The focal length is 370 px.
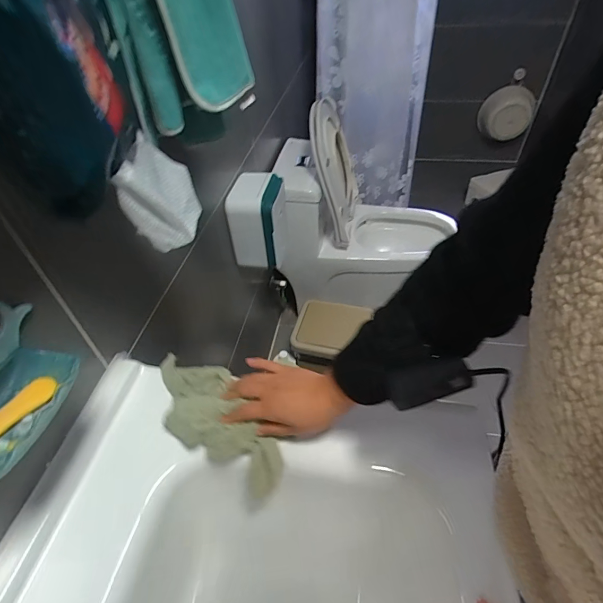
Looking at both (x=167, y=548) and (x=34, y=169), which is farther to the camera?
(x=167, y=548)

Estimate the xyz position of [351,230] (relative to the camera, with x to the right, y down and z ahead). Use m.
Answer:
(0.205, -0.291, 1.525)

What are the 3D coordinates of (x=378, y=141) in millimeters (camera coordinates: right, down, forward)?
(330, -683, 1596)

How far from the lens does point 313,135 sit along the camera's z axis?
1.274 meters

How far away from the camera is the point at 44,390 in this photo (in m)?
0.347

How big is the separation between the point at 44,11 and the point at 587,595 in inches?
19.10

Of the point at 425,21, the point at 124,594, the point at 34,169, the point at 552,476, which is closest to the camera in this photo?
the point at 552,476

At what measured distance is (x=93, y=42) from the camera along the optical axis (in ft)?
0.923

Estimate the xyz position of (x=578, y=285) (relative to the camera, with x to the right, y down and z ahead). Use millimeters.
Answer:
(128, -7, 172)

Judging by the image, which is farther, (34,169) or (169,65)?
(169,65)

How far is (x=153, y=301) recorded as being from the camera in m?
0.609

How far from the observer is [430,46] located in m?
1.421

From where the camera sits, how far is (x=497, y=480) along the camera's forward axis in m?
0.383

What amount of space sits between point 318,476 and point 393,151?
4.939 feet

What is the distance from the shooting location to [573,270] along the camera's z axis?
0.174 meters

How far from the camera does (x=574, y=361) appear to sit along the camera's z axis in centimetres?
17.4

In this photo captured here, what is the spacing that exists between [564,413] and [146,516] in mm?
434

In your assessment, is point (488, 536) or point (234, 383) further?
point (234, 383)

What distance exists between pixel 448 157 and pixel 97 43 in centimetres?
270.4

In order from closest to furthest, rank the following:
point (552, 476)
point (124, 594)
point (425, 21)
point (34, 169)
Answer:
point (552, 476), point (34, 169), point (124, 594), point (425, 21)

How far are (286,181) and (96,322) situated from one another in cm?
85.6

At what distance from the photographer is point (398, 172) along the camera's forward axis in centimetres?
167.3

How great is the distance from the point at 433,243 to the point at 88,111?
4.552 feet
